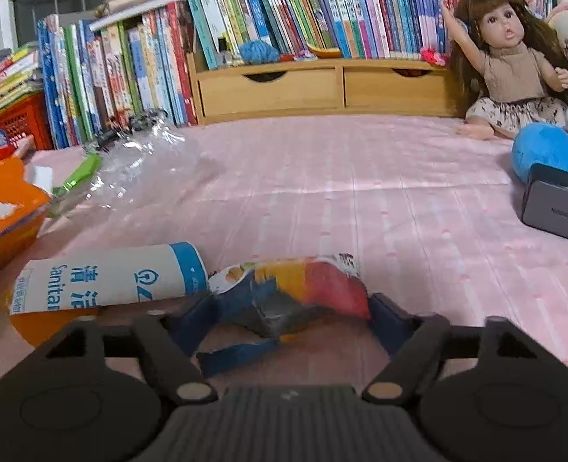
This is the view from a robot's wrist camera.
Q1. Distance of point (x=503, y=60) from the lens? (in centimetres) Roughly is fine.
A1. Somewhere near 34 cm.

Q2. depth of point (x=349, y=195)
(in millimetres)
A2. Approximately 268 mm.

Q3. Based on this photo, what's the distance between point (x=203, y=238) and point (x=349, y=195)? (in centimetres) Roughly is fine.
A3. Best guess: 12 cm.

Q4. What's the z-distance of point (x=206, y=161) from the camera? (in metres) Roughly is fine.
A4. It's about 0.36 m away.

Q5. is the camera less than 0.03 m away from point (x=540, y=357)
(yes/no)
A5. No.

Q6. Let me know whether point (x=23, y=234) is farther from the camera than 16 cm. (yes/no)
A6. Yes.

